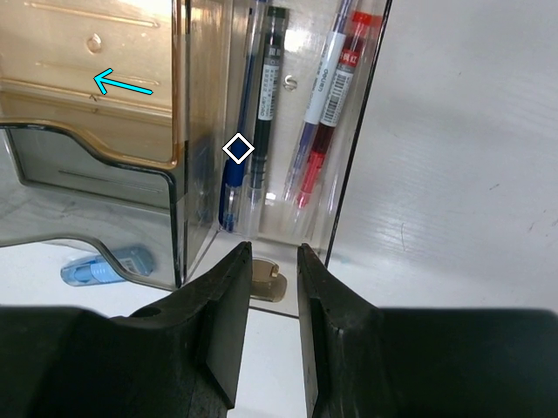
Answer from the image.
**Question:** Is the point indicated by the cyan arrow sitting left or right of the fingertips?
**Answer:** Left

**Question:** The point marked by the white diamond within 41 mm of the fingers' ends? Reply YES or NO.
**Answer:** NO

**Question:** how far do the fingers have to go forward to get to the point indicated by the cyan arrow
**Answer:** 114 mm

